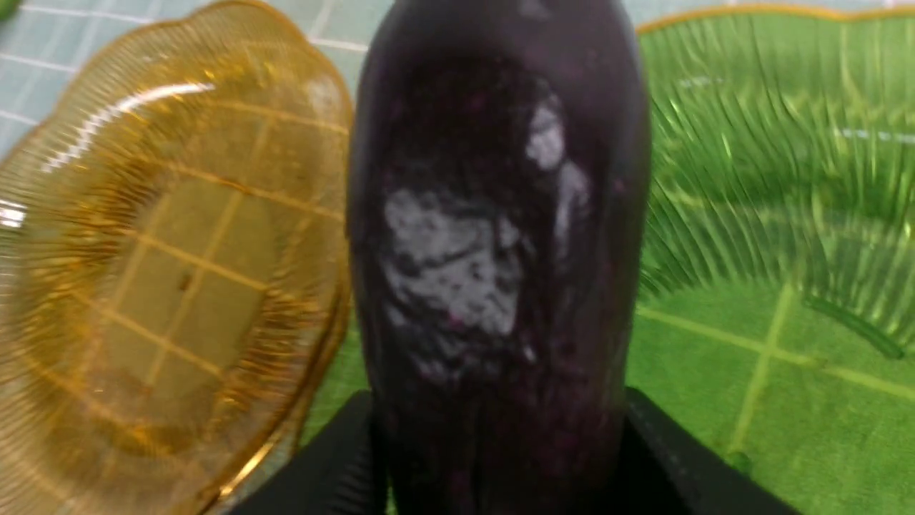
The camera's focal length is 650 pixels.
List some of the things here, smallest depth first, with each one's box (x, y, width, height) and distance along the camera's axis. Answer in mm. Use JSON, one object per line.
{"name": "green glass bowl", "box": [628, 5, 287, 510], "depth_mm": 186}
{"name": "amber glass plate", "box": [0, 1, 352, 514], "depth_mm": 301}

